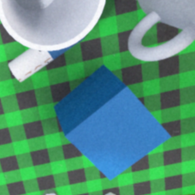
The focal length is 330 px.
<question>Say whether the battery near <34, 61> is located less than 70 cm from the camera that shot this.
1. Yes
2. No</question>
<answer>1</answer>
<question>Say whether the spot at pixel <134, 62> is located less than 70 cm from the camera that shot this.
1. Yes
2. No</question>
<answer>1</answer>
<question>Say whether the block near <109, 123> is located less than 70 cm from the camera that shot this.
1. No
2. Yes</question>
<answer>2</answer>
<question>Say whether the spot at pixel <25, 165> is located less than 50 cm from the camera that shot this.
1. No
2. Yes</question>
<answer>2</answer>
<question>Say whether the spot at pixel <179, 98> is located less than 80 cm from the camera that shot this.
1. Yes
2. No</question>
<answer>1</answer>
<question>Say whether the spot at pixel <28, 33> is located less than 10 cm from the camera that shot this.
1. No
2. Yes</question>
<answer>1</answer>
